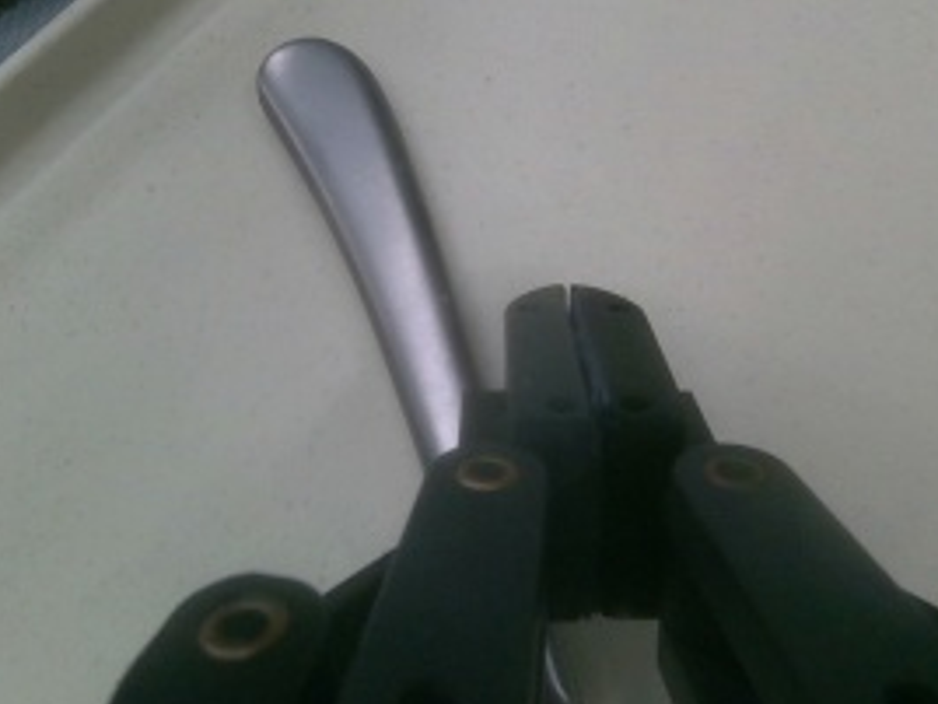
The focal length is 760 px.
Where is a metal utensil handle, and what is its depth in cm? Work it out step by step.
Pixel: (369, 236)
Opposite edges: (345, 257), (428, 220)
Size in the image = sqrt((428 - 345)^2 + (257 - 220)^2) = 91 px
True size ≈ 1.4 cm
Depth = focal length * true size / size in the image = 760 * 1.4 / 91 = 11.7 cm
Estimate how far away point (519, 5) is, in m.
0.138
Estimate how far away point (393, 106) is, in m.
0.130
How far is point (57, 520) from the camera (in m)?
0.107
